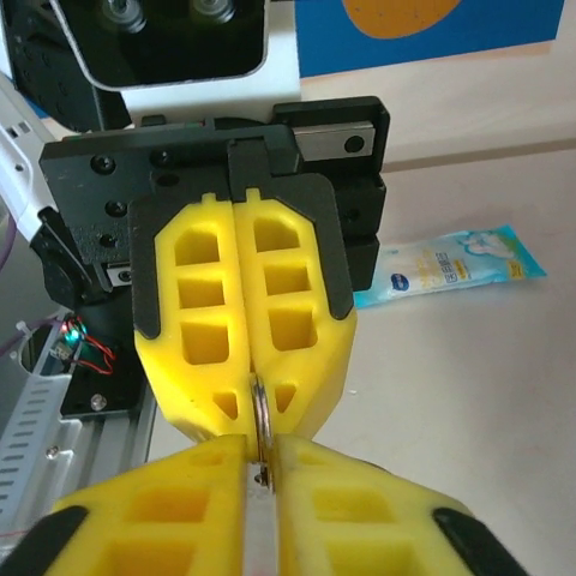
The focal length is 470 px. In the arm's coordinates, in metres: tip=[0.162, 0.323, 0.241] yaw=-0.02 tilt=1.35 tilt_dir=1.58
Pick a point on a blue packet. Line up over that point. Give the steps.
Blue packet: at (449, 270)
Where the gripper would land: below the image
Gap right in the image ≈ 0.158 m
Gap up in the image ≈ 0.310 m
Image right, in the arm's axes = (cos(yaw), sin(yaw)) = (cos(-0.02), sin(-0.02)) = (1.000, -0.020)
Image up, in the arm's axes = (-sin(yaw), cos(yaw)) = (0.020, 1.000)
Move = gap right × image right + gap up × image up = 0.158 × (1.000, -0.020) + 0.310 × (0.020, 1.000) = (0.164, 0.307) m
New position = tip + move = (0.162, 0.323) + (0.164, 0.307) = (0.326, 0.630) m
Length of the move = √(0.164² + 0.307²) = 0.348 m
Already lined up (within 0.02 m)? 0.348 ≥ 0.02, so no
